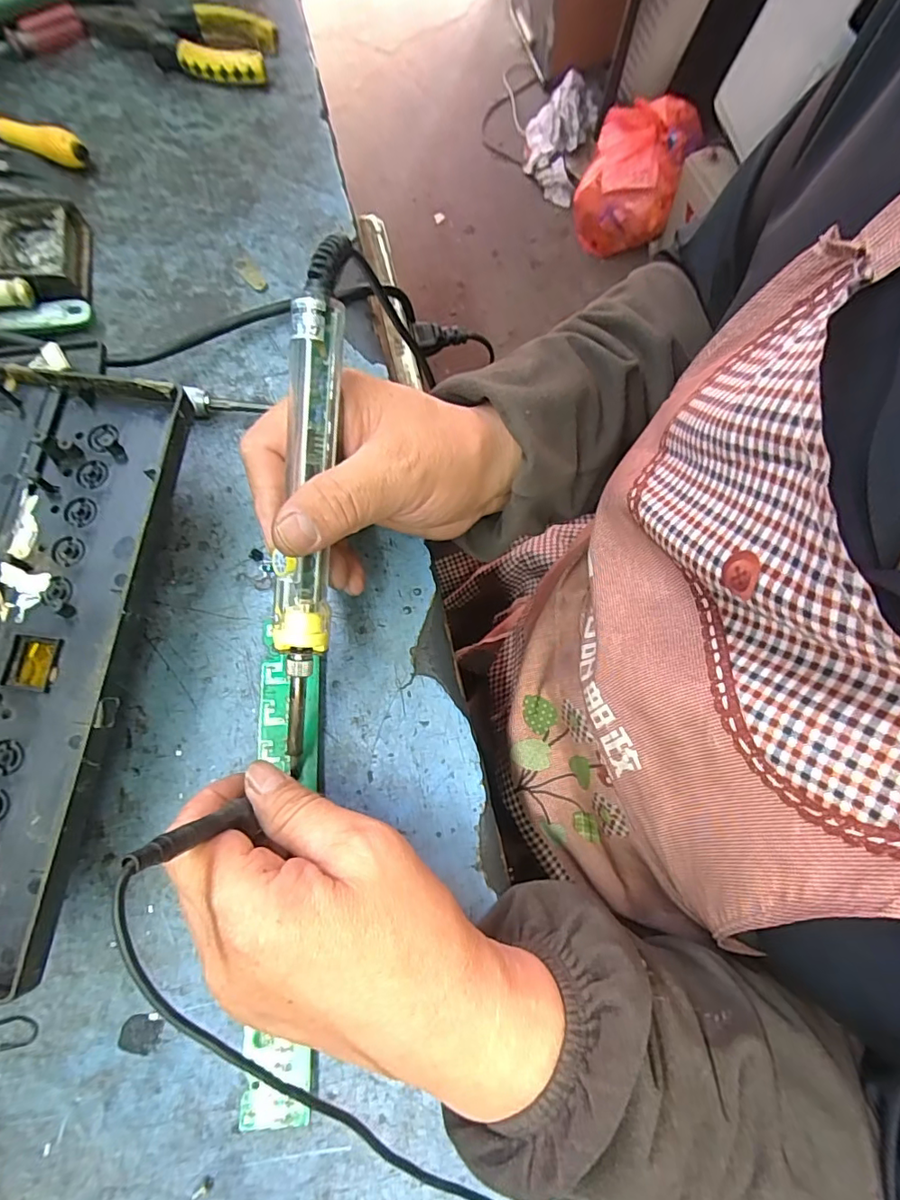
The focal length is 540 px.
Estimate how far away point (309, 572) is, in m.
0.231
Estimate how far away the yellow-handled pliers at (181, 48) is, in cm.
40.5
